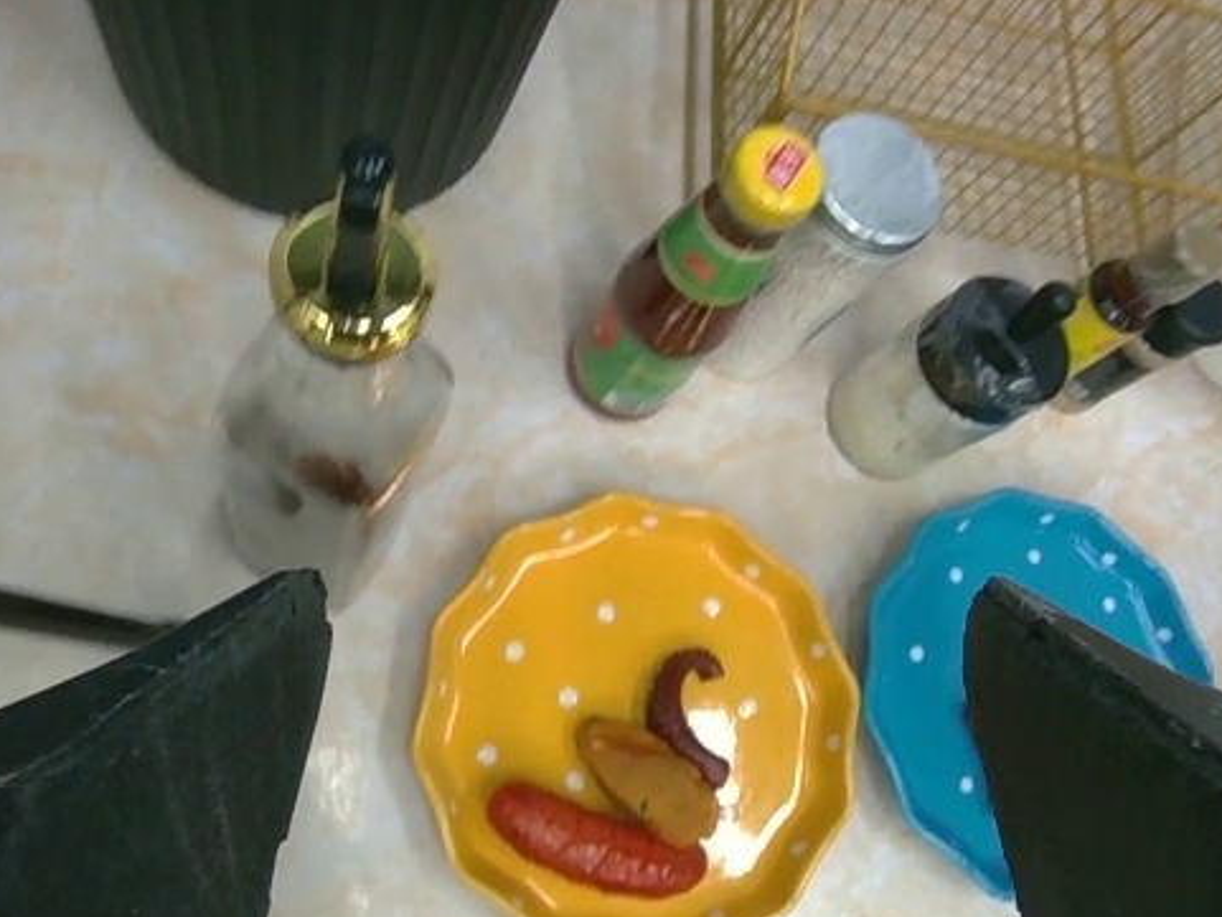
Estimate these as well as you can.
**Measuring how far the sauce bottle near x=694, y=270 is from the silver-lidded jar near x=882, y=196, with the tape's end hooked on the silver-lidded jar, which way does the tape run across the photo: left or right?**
left

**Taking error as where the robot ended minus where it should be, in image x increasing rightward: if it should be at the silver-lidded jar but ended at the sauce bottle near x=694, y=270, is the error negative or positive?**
negative

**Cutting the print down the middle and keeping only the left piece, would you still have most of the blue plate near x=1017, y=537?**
no

